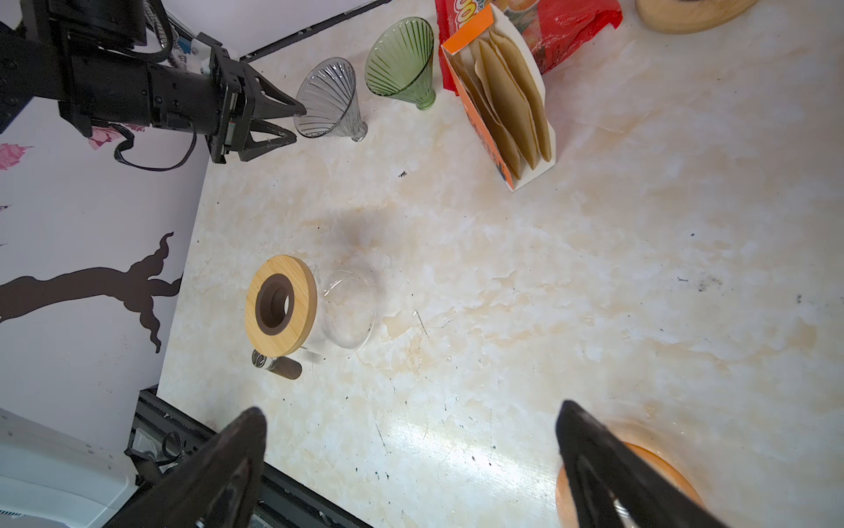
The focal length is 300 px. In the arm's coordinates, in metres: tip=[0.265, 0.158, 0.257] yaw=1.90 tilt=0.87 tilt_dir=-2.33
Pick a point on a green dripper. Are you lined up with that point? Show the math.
Green dripper: at (401, 58)
Going straight down, the gripper lands at: (523, 363)
Offset right in the image ≈ -0.101 m
Offset up in the image ≈ 0.348 m
Image right, in the arm's axes = (cos(yaw), sin(yaw)) = (cos(1.90), sin(1.90)) = (-0.323, 0.946)
Image up, in the arm's axes = (-sin(yaw), cos(yaw)) = (-0.946, -0.323)
Move = offset right · image right + offset up · image up = -0.101 · (-0.323, 0.946) + 0.348 · (-0.946, -0.323) = (-0.297, -0.208) m
Goal = tip + move = (0.265, 0.158) + (-0.297, -0.208) = (-0.032, -0.050) m
Length of the move = √((-0.297)² + (-0.208)²) = 0.363 m
Lined up (within 0.02 m)? 0.363 ≥ 0.02, so no
